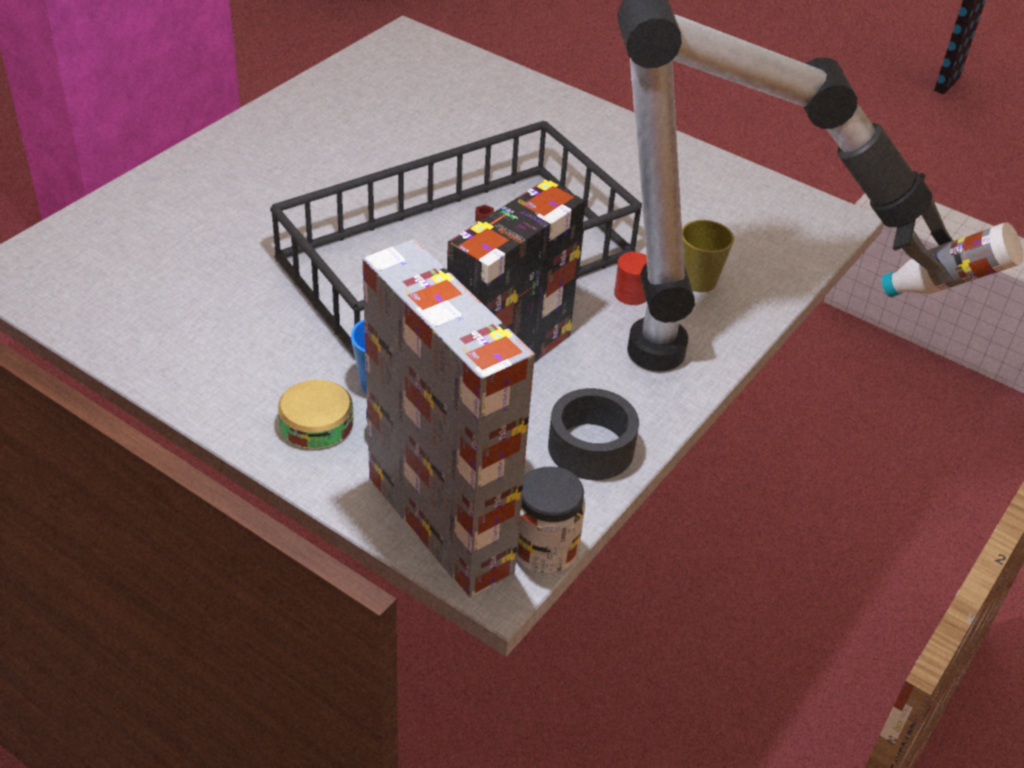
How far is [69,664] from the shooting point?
1.515 metres

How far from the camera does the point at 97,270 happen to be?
65.75 inches

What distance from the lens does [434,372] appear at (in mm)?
1184

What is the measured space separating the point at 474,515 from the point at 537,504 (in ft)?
0.279

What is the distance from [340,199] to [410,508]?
514 mm

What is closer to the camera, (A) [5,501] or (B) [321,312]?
(A) [5,501]

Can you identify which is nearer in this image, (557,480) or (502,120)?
(557,480)

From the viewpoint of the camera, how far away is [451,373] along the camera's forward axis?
3.788 ft

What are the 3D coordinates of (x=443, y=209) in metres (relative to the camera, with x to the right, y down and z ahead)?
(-0.096, -0.244, 1.808)

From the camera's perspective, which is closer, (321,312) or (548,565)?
(548,565)

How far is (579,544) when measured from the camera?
4.440 ft

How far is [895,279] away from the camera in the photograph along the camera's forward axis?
1591 mm

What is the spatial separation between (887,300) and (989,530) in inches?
22.40

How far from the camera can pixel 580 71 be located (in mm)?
3474

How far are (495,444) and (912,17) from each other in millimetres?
3096

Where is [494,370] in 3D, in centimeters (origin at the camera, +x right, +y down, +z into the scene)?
(-1.5, -1.2, 111.8)

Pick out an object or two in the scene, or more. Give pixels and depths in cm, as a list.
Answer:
- can (315, 413): 145.6 cm
- cup (705, 252): 164.8 cm

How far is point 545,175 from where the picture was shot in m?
1.862
